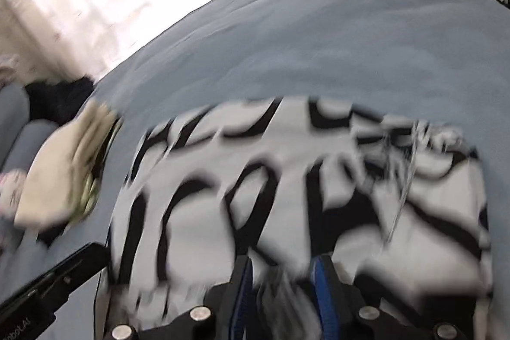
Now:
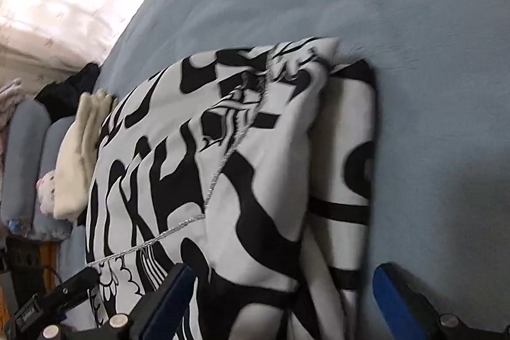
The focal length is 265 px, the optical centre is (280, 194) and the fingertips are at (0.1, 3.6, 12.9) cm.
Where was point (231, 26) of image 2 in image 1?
[315, 86]
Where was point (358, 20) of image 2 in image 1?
[458, 120]
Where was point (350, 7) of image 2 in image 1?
[447, 107]
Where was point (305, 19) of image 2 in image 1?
[403, 103]
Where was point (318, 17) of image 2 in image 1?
[417, 105]
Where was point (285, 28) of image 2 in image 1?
[384, 105]
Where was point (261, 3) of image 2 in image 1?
[348, 75]
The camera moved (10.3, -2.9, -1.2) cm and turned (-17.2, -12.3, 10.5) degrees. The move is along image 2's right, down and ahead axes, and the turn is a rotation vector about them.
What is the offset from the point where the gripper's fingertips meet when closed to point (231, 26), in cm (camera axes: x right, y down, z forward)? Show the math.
Match in image 1: (315, 86)
Lens distortion: too large to triangulate
Estimated depth ≈ 20.3 cm
Right of the camera ≈ -4.5 cm
Down from the camera ≈ -15.3 cm
Offset = (right, down, depth) − fingertips = (-4.5, -15.3, 20.3) − (0.1, 3.6, 12.9) = (-4.6, -18.9, 7.4) cm
Between the fingers? no
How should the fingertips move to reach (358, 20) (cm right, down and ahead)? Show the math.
Match in image 1: (458, 120)
Lens distortion: too large to triangulate
Estimated depth ≈ 11.2 cm
Right of the camera ≈ 4.1 cm
Down from the camera ≈ -9.1 cm
Offset = (right, down, depth) − fingertips = (4.1, -9.1, 11.2) − (0.1, 3.6, 12.9) = (4.0, -12.7, -1.7) cm
Between the fingers? no
